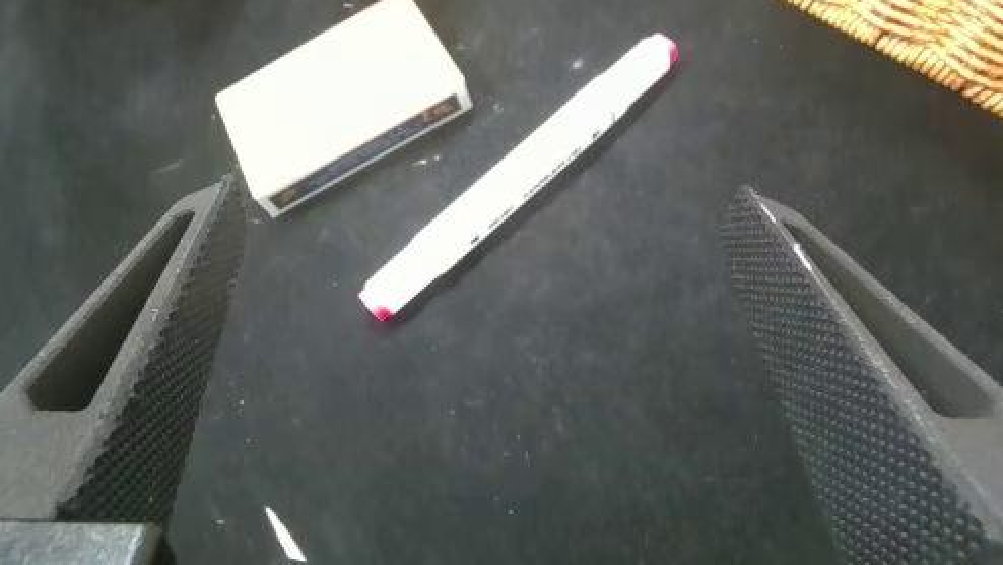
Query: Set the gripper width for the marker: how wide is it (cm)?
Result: To fit around the marker, the fingers should spread 1.8 centimeters.
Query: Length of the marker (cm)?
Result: In real life, the marker is about 15.0 centimeters long.
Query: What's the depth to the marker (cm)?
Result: The estimated depth of the marker from the camera is 23.9 centimeters.
